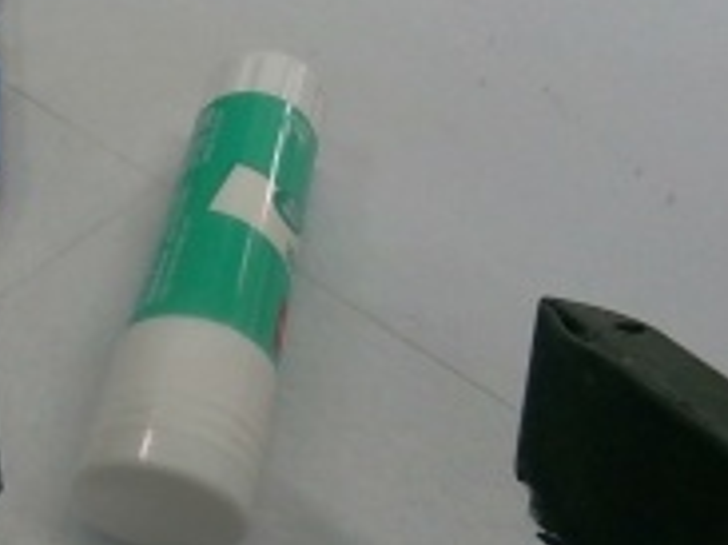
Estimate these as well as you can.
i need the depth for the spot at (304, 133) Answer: approximately 164 mm
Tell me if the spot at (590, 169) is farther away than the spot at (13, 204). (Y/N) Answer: Y
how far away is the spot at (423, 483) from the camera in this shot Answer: approximately 143 mm
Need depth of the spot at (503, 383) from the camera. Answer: approximately 160 mm
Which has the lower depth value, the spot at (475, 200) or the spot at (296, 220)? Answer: the spot at (296, 220)
